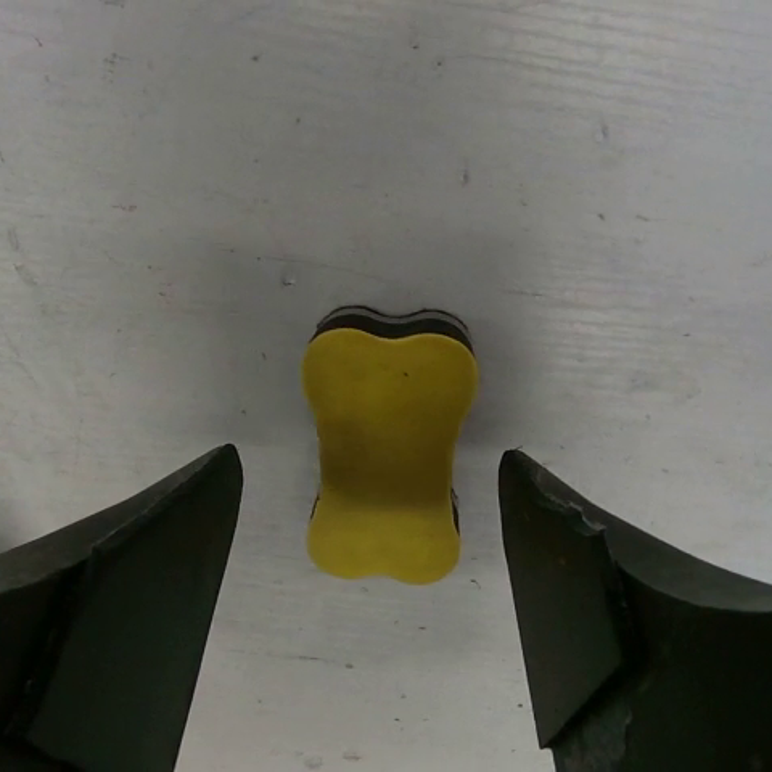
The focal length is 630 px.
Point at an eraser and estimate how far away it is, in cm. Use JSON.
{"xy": [385, 455], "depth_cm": 15.4}
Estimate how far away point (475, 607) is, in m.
0.200
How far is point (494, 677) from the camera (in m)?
0.214
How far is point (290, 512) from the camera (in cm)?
18.6
